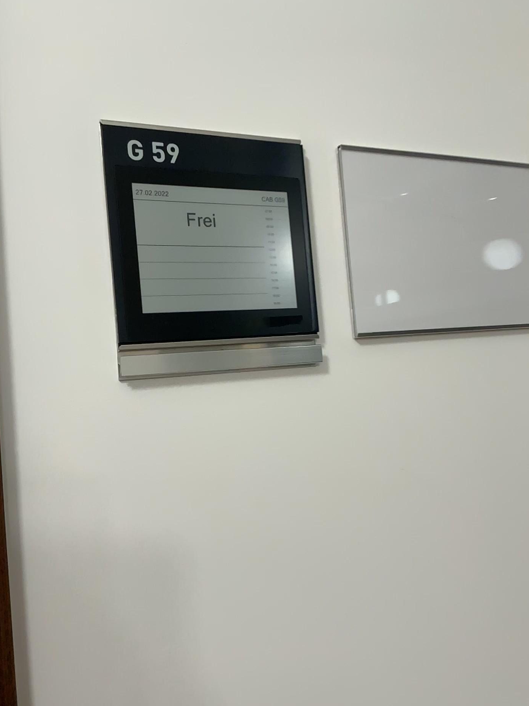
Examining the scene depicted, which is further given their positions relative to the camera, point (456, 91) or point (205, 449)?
point (456, 91)

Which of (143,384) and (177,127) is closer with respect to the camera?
(143,384)

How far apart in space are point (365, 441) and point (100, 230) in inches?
13.9

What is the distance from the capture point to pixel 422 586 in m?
0.69

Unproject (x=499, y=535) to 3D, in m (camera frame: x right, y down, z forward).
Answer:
(0.28, 0.22, 0.74)

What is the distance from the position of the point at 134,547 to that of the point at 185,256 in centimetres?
27

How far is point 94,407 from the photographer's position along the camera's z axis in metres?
0.54

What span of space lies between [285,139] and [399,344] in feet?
0.85

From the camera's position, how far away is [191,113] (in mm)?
602

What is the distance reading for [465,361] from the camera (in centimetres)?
74

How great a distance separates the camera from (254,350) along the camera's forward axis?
2.00 feet

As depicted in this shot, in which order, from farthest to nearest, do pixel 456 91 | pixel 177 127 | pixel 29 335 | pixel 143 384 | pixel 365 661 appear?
pixel 456 91 > pixel 365 661 > pixel 177 127 > pixel 143 384 > pixel 29 335

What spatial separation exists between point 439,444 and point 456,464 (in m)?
0.03

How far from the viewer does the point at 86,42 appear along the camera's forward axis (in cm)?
56

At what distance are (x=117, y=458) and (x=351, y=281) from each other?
1.03ft

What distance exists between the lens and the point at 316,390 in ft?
2.11

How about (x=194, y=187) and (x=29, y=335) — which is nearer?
(x=29, y=335)

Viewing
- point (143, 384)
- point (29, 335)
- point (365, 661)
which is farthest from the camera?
point (365, 661)

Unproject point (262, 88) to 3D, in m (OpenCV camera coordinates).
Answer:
(0.00, -0.28, 0.64)

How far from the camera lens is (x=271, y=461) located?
61 cm

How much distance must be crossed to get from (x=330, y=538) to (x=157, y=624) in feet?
0.64

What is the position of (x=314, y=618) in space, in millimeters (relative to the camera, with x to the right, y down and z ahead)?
(50, 270, 625)

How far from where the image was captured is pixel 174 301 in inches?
22.6
